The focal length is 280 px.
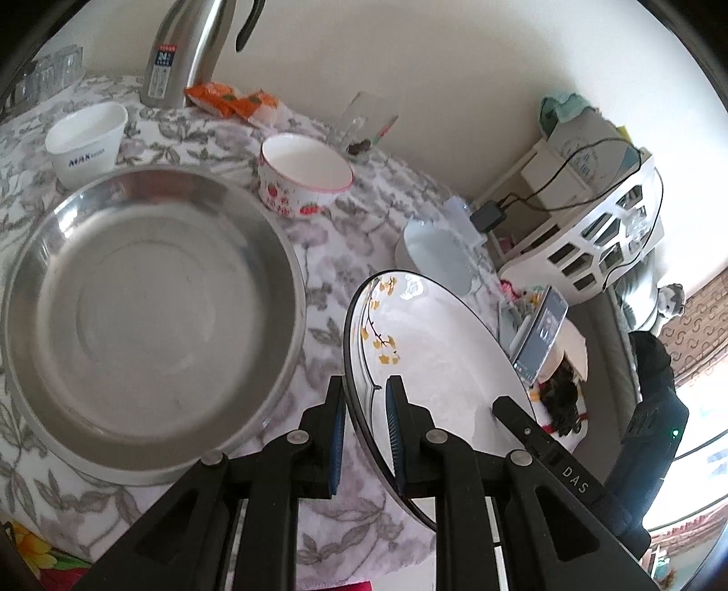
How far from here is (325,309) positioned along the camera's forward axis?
0.271m

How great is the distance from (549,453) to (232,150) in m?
0.460

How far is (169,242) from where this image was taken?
0.182m

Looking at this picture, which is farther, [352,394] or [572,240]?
[572,240]

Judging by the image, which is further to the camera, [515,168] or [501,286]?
[515,168]

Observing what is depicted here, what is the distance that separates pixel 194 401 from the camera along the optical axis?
0.153 metres

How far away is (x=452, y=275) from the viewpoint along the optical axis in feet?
1.184

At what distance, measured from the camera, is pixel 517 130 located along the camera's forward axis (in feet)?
1.650

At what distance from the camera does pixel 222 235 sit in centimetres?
20.6

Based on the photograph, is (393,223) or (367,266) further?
(393,223)

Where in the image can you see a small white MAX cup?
(86,140)

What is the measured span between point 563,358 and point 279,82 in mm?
839

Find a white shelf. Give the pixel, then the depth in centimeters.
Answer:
[595,236], 45.1 centimeters

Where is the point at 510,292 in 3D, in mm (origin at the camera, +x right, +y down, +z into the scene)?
(316, -44, 539)

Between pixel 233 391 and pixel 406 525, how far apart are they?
0.647 feet

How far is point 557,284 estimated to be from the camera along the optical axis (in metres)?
0.605

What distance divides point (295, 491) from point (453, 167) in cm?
72.7

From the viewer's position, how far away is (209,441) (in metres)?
0.125

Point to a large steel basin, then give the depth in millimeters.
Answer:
[145,313], 154 millimeters

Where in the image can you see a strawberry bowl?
(302, 176)

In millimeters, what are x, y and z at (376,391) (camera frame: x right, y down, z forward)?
(7, 42, 145)

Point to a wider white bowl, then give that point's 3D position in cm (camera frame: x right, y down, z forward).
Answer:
(432,260), at (9.5, -7.2, 37.1)
